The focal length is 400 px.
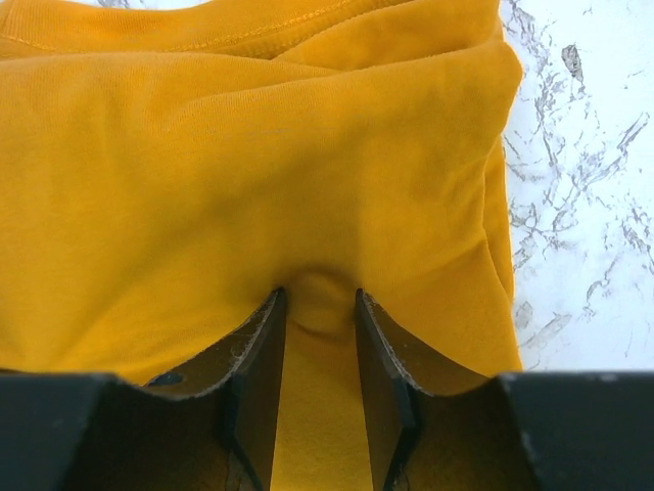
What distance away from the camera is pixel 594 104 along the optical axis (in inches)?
6.44

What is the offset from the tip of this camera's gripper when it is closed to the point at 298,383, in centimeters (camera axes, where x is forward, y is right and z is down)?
(0.4, -0.8, 3.2)

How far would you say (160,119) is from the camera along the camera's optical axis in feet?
0.42

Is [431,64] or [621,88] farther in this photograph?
[621,88]

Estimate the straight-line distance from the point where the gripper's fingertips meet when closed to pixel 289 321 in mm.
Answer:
15

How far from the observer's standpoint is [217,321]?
0.15 m

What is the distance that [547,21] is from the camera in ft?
0.53

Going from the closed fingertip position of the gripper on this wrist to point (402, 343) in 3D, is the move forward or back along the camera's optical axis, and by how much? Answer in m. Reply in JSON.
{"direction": "back", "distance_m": 0.053}

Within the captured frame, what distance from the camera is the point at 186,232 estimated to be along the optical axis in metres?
0.13

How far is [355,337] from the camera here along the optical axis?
15.6 cm

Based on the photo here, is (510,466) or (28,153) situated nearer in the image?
(510,466)

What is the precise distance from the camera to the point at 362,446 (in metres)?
0.16

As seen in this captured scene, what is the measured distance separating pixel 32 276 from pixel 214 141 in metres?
0.08

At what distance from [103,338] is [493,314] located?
0.468ft

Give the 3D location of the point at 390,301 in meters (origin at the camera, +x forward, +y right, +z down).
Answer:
(0.153, 0.025, 0.021)

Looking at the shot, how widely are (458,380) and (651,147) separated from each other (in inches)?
6.32

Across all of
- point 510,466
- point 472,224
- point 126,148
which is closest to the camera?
point 510,466

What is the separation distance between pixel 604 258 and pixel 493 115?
0.276ft

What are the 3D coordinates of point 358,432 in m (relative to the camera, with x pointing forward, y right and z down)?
(0.159, 0.013, 0.074)

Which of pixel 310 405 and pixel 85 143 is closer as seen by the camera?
pixel 85 143

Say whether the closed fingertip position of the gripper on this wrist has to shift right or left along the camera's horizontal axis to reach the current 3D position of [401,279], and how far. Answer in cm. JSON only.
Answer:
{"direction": "right", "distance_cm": 3.0}

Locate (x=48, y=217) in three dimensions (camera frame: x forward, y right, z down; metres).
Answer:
(0.132, -0.092, -0.010)

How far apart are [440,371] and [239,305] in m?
0.09

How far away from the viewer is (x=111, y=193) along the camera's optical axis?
5.14 inches

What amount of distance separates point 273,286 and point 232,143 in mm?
52

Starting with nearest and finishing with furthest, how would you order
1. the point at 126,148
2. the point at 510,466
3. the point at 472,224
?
the point at 510,466
the point at 126,148
the point at 472,224

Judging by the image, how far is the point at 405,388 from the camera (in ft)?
0.22
